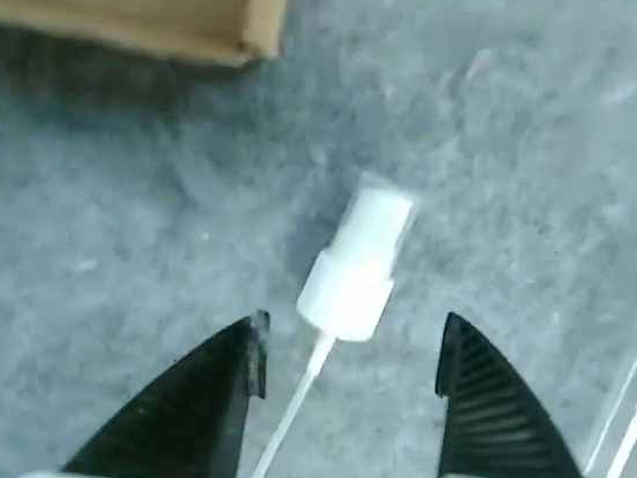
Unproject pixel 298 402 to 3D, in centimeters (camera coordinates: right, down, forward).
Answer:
(-0.6, 5.3, 16.9)

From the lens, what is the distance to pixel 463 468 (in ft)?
0.27

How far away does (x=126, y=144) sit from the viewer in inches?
5.60

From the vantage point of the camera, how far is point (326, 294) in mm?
143

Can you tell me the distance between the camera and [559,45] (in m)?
0.13

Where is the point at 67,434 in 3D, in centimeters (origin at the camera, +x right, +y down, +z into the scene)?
(-8.2, 6.4, 17.2)

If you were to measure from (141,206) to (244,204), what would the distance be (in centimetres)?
2.9

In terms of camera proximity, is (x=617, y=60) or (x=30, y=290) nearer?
(x=617, y=60)

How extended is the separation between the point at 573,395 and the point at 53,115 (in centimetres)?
17.7

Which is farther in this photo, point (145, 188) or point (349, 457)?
point (349, 457)

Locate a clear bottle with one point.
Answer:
[627,417]

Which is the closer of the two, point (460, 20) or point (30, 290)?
point (460, 20)

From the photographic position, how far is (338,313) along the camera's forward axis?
0.14m

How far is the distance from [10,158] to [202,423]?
99 millimetres

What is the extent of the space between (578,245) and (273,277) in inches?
3.53

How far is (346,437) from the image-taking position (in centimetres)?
17.4

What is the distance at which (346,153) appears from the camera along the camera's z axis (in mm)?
143

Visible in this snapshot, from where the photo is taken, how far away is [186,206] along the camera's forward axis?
0.484 feet
